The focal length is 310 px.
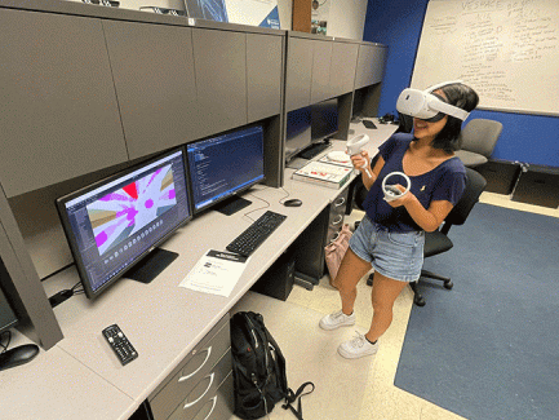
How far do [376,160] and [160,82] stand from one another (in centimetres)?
115

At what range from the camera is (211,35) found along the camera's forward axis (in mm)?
1215

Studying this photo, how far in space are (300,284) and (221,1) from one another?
74.9 inches

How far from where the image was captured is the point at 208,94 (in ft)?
4.27

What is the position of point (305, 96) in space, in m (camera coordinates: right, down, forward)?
(0.18, -0.78, 2.13)

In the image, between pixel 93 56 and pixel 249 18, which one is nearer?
pixel 93 56

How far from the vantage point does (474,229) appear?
3.22 meters

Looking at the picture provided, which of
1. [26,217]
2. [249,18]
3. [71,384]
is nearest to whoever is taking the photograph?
[71,384]

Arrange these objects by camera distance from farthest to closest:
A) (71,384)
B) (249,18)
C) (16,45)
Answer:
(249,18)
(71,384)
(16,45)

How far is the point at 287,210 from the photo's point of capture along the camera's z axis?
5.90ft

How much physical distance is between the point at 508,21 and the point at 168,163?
4383 mm

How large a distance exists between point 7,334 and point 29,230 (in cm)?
36

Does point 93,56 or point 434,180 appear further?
point 434,180

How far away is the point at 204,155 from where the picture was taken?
1522 millimetres

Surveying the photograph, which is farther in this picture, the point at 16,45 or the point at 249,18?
the point at 249,18

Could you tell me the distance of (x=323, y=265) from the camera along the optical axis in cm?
233

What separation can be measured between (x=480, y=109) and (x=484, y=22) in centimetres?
100

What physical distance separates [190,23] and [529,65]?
14.1ft

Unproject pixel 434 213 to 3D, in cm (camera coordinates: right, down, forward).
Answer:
(67, 2, 132)

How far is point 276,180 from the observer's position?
207 centimetres

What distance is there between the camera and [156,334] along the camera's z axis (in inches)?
38.7

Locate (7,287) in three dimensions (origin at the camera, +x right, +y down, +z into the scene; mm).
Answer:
(-766, 219, 862)

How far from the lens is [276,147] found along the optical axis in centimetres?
199
